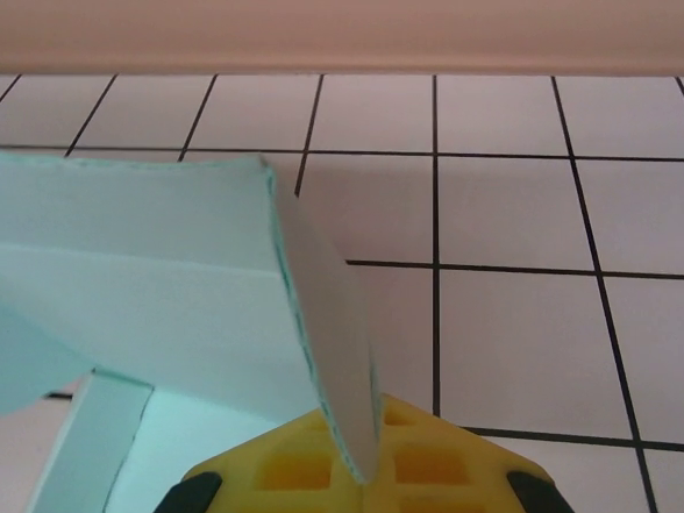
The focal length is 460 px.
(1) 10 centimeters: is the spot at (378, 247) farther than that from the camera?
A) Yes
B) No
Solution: A)
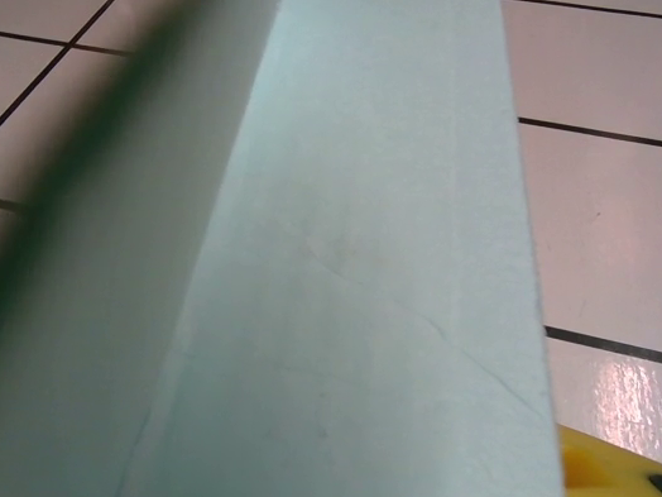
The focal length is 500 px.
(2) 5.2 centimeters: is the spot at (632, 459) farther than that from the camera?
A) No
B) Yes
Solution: B)
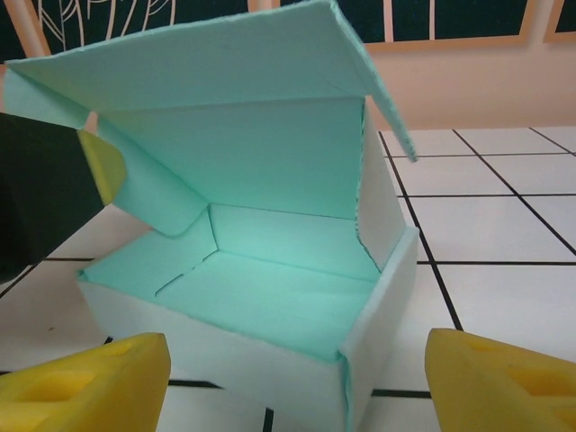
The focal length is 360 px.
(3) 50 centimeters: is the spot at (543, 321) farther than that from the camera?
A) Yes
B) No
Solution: B)
